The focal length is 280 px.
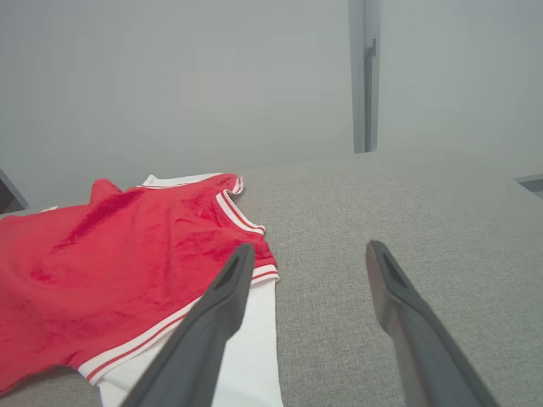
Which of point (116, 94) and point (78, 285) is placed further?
point (116, 94)

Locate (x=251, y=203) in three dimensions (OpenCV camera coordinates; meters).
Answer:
(-0.026, 0.000, 0.374)

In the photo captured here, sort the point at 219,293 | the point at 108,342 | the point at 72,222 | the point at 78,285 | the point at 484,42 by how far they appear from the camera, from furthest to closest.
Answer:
the point at 484,42, the point at 72,222, the point at 78,285, the point at 108,342, the point at 219,293

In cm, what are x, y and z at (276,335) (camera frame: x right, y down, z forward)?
(0.4, 10.0, 21.1)

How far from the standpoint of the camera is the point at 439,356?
58 mm

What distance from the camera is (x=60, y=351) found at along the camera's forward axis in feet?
0.749

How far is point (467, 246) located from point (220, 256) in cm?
23.8

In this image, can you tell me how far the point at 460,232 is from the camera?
0.853 ft

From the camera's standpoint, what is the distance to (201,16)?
0.586m

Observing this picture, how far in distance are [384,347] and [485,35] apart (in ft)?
2.566

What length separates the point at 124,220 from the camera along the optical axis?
1.271 ft

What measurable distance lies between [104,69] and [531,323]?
2.665 ft

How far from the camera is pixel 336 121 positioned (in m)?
0.711

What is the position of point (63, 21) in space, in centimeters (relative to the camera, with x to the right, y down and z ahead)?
(-41.9, -36.8, 58.6)

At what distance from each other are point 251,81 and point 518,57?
2.253 feet

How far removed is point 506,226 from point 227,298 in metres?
0.305

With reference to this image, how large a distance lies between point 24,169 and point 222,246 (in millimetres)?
756

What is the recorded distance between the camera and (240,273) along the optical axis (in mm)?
93

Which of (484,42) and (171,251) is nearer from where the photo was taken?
(171,251)

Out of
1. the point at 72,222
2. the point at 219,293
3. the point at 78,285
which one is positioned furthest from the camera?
the point at 72,222

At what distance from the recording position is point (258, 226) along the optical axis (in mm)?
321

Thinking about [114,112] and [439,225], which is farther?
[114,112]

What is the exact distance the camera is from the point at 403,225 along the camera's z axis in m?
0.285
